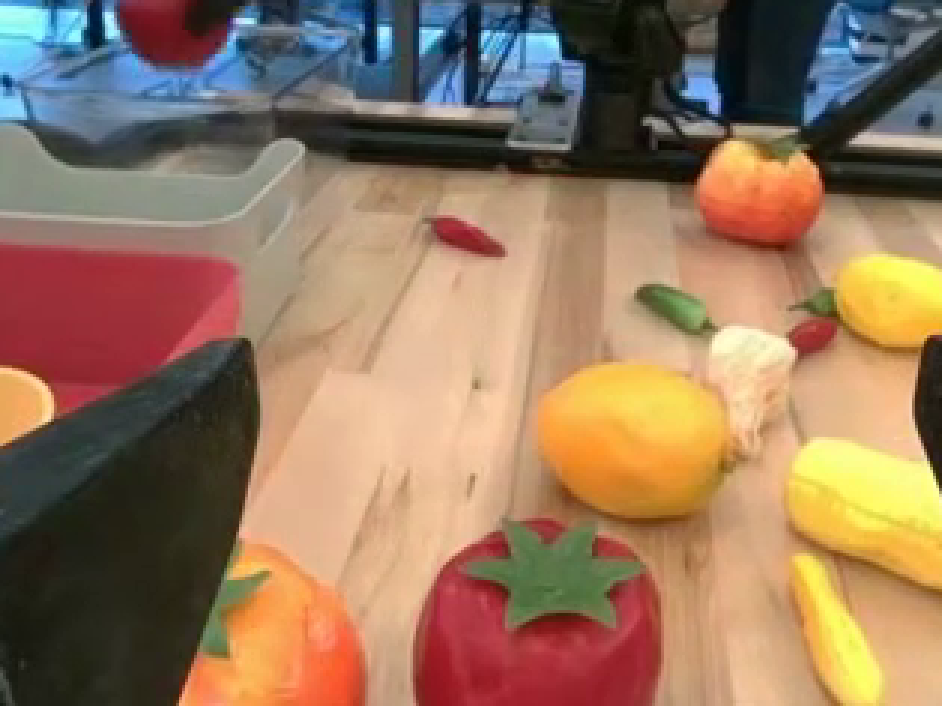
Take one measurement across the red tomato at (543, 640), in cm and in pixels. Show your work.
Real span ≈ 6.2 cm
Endpoints: (417, 640), (659, 640)
Apparent span = 659 − 417 = 242 px
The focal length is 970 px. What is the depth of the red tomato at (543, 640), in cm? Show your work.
Distance = focal length × real span ÷ apparent span = 970 × 6.2 ÷ 242 = 24.9 cm
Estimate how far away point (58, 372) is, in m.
0.442
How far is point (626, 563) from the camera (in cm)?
25.4
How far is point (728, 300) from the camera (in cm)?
55.4
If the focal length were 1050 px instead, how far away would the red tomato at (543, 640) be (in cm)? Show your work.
Distance = focal length × real span ÷ apparent span = 1050 × 6.2 ÷ 242 = 26.9 cm
